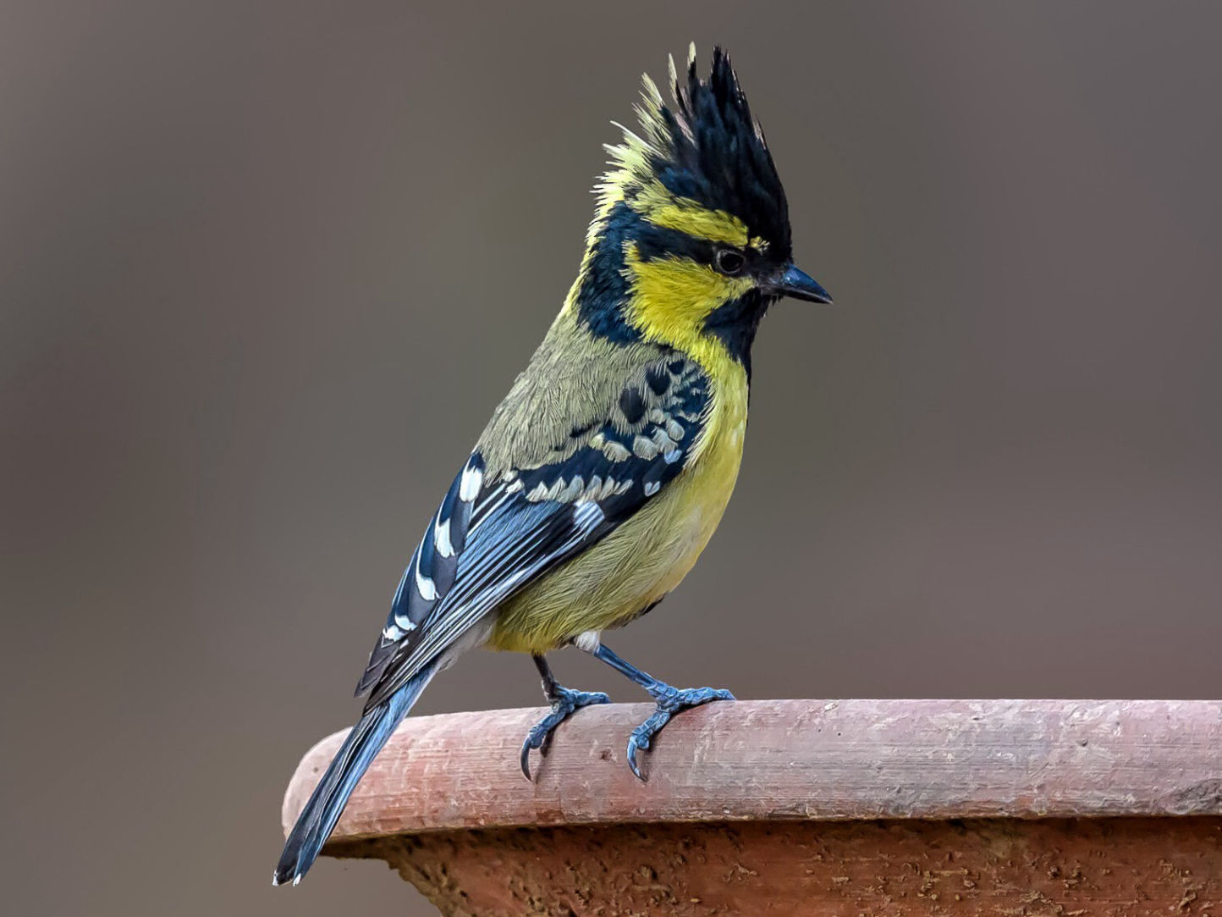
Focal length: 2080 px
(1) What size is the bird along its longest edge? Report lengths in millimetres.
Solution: about 129 mm
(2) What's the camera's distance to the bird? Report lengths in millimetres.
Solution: about 302 mm
